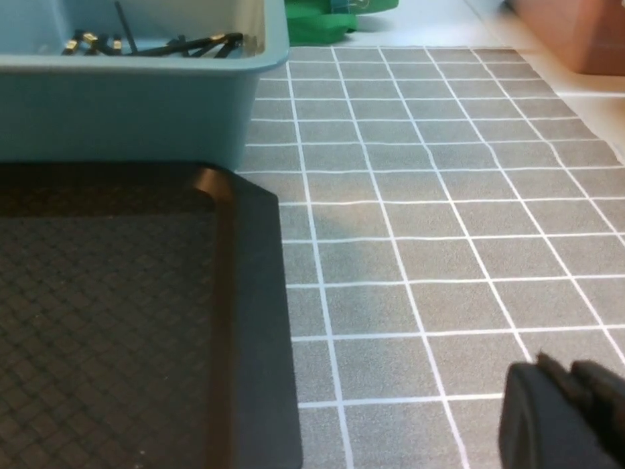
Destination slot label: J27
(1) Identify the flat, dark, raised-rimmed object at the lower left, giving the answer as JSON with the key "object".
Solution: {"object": "black tray"}
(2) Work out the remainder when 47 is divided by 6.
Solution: The remainder is 5.
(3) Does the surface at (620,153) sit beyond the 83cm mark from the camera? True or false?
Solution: false
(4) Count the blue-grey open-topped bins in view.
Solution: There is one blue-grey open-topped bin.
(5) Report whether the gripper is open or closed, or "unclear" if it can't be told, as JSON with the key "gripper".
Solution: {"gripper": "unclear"}
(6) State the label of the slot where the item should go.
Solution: The item should go in slot J27.
